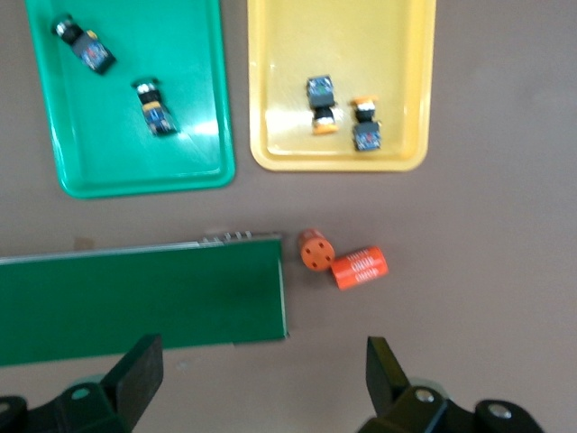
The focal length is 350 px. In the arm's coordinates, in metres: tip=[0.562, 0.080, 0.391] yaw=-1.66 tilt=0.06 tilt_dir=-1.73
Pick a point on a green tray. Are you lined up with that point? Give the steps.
Green tray: pixel (135, 168)
Going straight down, the gripper lands at: (266, 226)
Offset right in the picture ≈ -0.196 m
Offset up in the picture ≈ 0.093 m
Picture right, in the arm's axes = (cos(yaw), sin(yaw)) = (cos(-1.66), sin(-1.66)) = (-0.089, -0.996)
Picture up, in the arm's axes = (-sin(yaw), cos(yaw)) = (0.996, -0.089)
Move = offset right × picture right + offset up × picture up = -0.196 × (-0.089, -0.996) + 0.093 × (0.996, -0.089) = (0.110, 0.187) m
New position = tip + move = (0.562, 0.080) + (0.110, 0.187) = (0.672, 0.267) m
Distance to move = √(0.110² + 0.187²) = 0.217 m
Lined up (within 0.02 m)? 0.217 ≥ 0.02, so no
